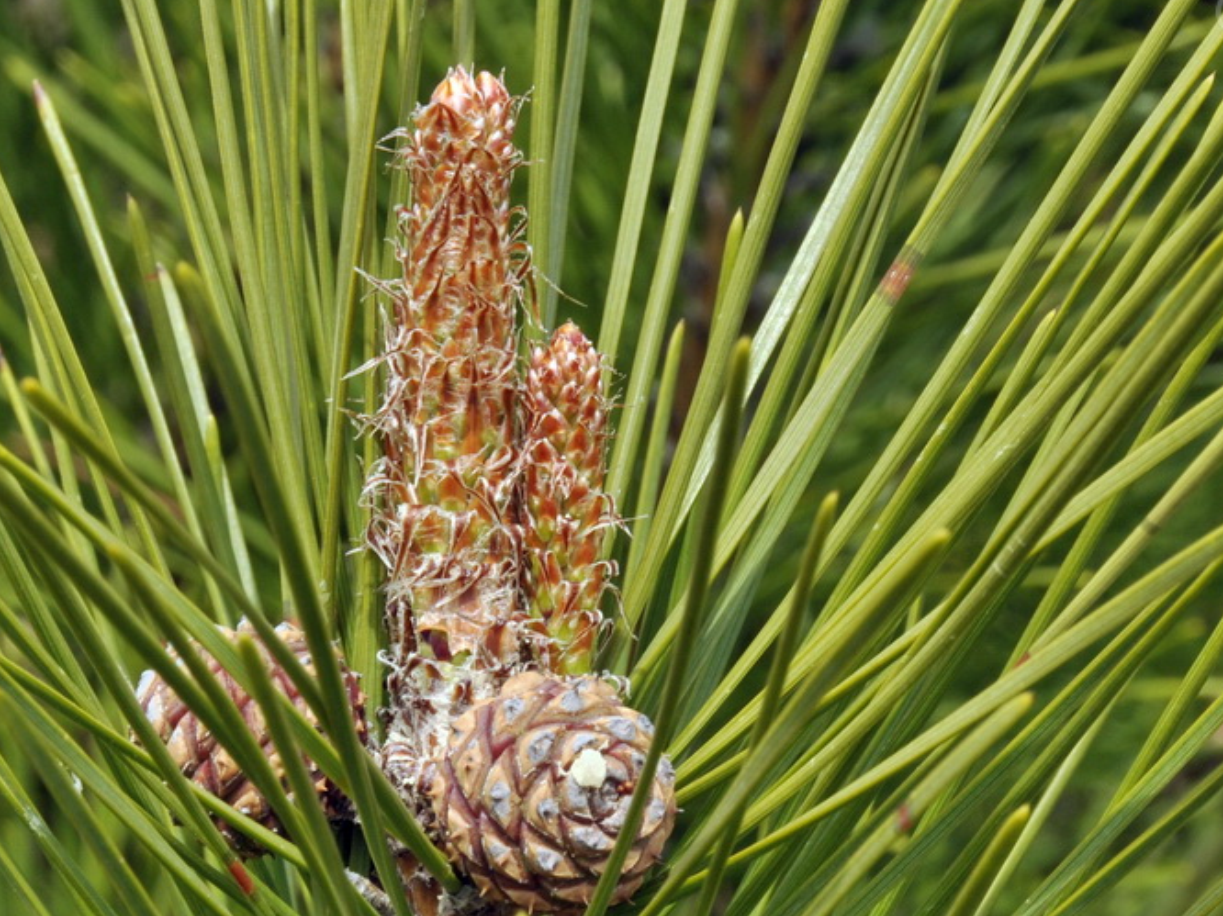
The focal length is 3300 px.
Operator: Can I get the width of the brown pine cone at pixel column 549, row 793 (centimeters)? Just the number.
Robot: 1.8
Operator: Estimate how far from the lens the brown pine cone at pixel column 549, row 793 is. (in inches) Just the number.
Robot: 9.5
